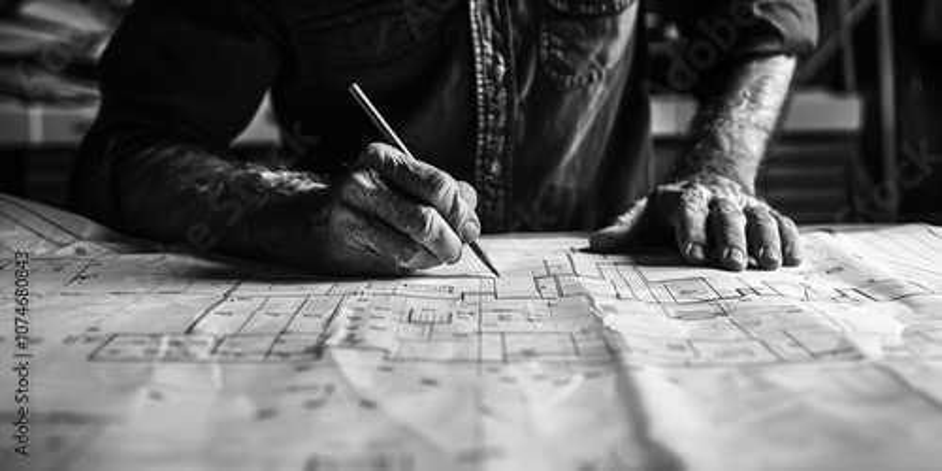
Check the length of the pencil.
a. 16.5 cm
b. 8.9 cm
c. 2.6 cm
d. 4.9 cm
=> a
